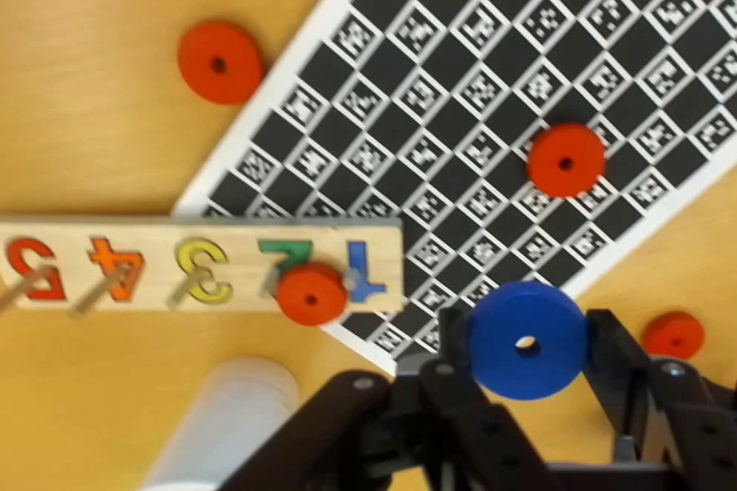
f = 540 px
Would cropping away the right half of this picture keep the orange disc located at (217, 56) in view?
yes

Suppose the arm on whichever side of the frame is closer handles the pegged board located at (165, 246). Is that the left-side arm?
yes

